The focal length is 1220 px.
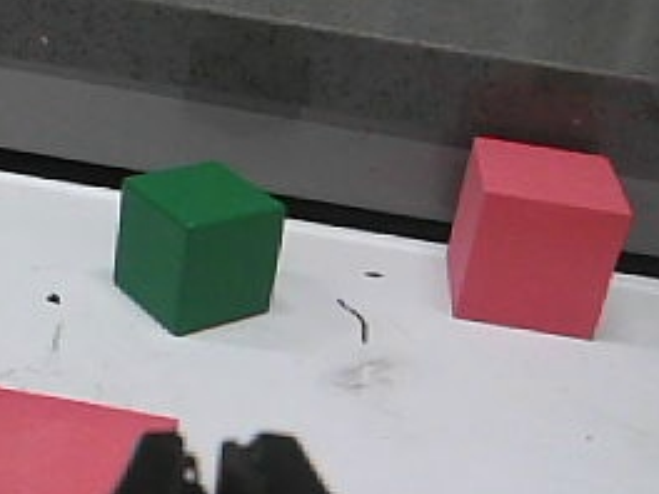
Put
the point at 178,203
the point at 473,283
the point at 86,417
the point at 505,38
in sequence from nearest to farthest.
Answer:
the point at 86,417
the point at 178,203
the point at 473,283
the point at 505,38

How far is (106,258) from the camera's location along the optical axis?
52.3 centimetres

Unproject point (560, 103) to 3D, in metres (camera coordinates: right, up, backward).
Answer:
(0.102, 0.064, -0.556)

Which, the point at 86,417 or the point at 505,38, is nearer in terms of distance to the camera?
the point at 86,417

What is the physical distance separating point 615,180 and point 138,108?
218 millimetres

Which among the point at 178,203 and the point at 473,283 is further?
the point at 473,283

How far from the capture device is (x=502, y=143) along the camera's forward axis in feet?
1.801

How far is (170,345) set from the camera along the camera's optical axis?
47.0cm

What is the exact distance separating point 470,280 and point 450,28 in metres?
0.129

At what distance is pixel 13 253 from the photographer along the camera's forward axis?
20.15 inches

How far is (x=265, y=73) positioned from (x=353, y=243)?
89 mm

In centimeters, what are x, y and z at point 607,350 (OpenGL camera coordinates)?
(11.6, -4.3, -52.4)

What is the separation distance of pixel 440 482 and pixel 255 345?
9.8 centimetres

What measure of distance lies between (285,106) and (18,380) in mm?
199

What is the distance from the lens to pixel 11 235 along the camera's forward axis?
0.524m

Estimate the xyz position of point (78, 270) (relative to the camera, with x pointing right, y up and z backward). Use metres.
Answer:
(-0.105, -0.010, -0.508)

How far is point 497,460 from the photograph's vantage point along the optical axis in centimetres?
44.1

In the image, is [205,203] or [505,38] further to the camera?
[505,38]

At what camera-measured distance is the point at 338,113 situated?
0.567m

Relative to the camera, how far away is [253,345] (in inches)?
18.92

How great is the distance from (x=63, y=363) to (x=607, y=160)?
25.7 cm

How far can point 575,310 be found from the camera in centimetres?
52.1

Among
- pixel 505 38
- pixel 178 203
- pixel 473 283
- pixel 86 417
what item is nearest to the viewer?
pixel 86 417
